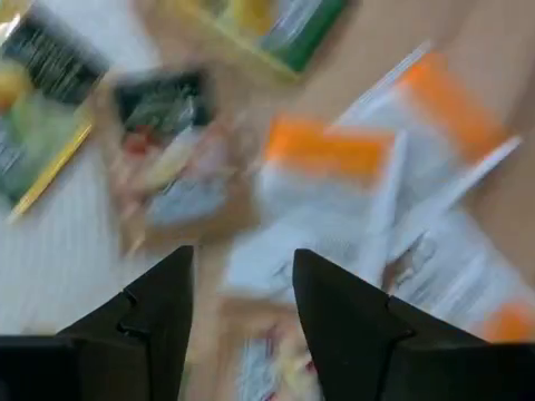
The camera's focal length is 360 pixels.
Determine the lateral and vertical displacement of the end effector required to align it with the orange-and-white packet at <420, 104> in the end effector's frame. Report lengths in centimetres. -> Move 9.5 cm to the right and 4.0 cm up.
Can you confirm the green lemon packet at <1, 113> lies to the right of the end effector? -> no
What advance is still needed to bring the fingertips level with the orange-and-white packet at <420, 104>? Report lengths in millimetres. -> About 97 mm, forward only.
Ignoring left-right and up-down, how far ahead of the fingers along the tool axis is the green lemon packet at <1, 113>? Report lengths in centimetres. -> 7.7 cm ahead.
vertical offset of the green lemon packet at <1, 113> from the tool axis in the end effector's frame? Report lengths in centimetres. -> The TCP, moving up or down in gripper coordinates to center on the green lemon packet at <1, 113>, needs to go 3.8 cm up.
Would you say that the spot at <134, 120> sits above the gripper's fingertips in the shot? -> Yes.
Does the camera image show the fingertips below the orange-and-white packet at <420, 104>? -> Yes.
